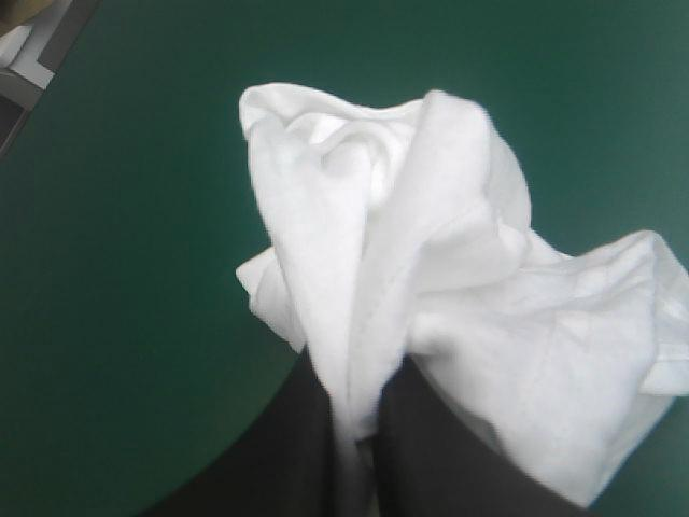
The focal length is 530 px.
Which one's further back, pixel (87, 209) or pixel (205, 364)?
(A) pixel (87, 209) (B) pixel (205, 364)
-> A
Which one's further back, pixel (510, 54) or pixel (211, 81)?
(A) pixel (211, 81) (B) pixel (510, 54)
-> A
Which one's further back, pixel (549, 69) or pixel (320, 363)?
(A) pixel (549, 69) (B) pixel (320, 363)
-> A
